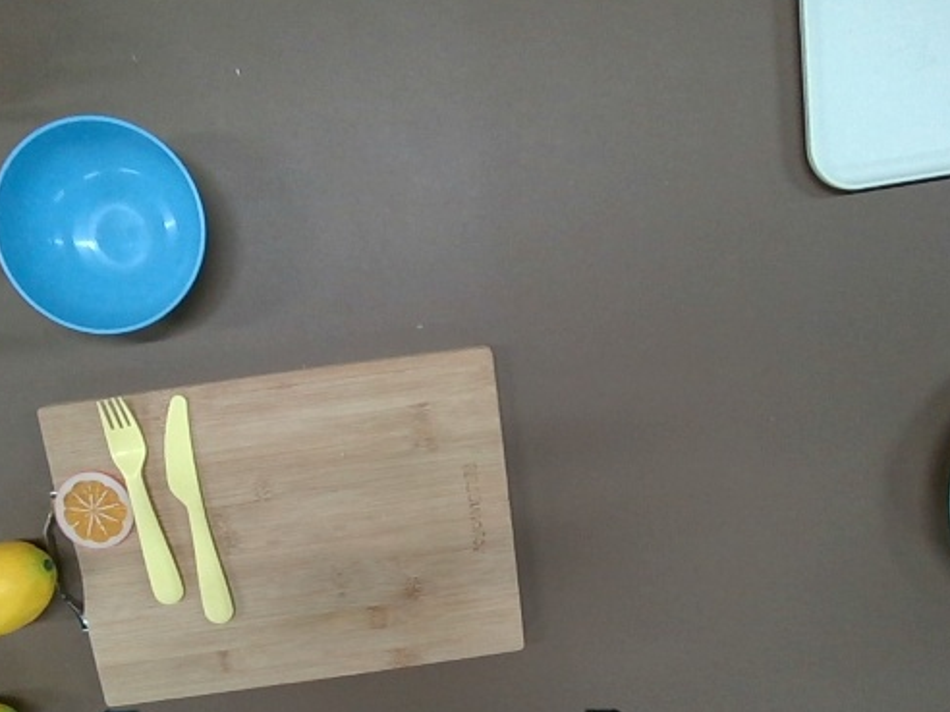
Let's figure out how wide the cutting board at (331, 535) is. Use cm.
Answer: Around 23.6 cm
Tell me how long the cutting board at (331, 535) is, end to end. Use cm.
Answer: Around 33.7 cm
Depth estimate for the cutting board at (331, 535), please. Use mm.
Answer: Around 560 mm
